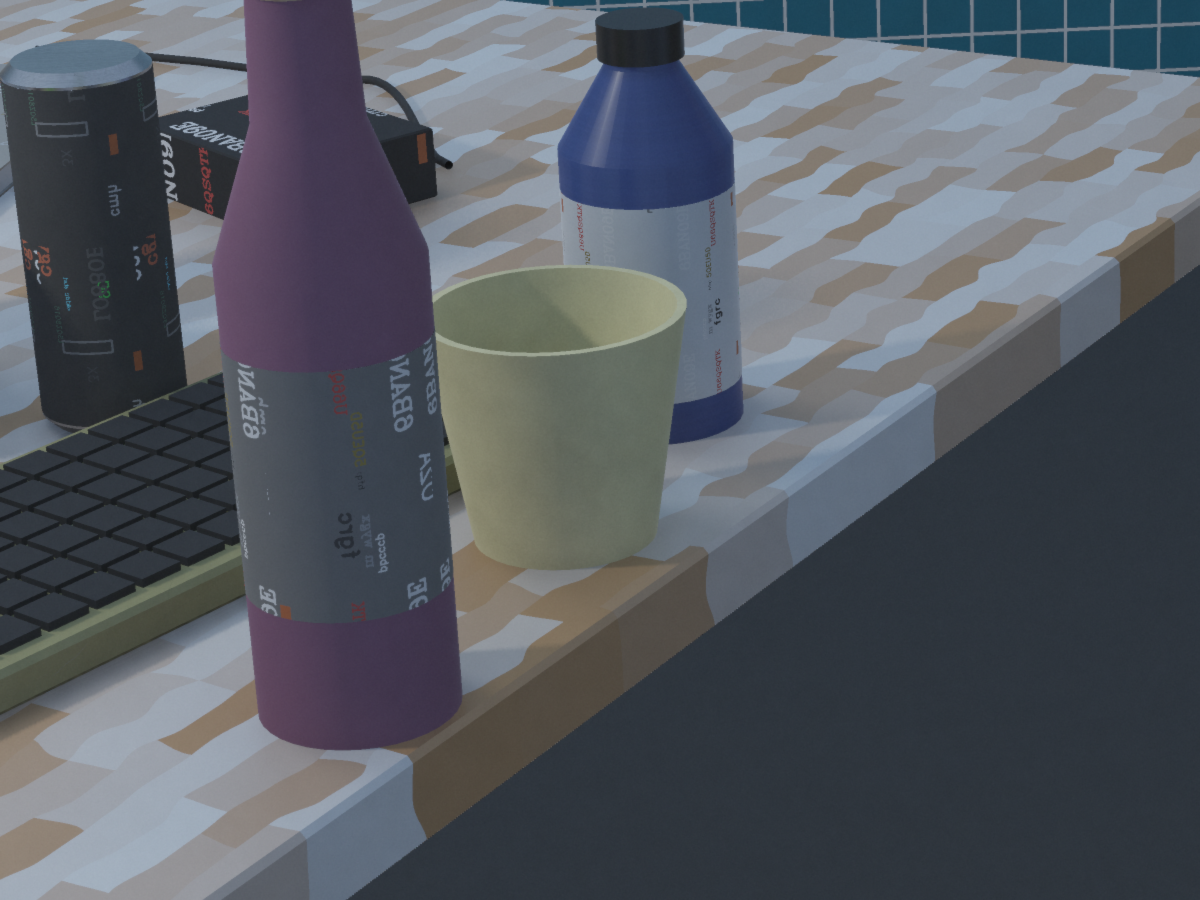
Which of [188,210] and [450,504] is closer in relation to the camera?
[450,504]

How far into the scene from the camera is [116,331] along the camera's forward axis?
1.130 m

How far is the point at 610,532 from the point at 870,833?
1.287 m

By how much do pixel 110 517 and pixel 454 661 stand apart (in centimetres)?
16.4

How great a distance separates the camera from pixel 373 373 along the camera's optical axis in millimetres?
872

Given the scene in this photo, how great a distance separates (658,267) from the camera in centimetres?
108.8

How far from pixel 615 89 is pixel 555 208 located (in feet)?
0.944

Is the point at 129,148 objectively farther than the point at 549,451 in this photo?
Yes

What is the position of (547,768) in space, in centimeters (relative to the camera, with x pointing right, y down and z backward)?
(-3.9, 23.7, -238.3)

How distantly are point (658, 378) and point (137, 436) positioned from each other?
0.203m

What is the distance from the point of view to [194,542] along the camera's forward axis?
1012mm

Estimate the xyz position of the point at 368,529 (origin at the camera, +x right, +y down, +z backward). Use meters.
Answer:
(-0.064, 0.022, -0.887)

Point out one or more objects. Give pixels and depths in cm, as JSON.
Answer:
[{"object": "bottle", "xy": [660, 201], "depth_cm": 108.0}, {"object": "can", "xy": [93, 228], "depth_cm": 111.5}]

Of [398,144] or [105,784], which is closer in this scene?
[105,784]

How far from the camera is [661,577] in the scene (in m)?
1.010

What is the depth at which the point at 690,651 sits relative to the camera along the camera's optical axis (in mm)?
2555

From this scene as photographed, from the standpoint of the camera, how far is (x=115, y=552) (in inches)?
39.69

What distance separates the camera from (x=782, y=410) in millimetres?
1137
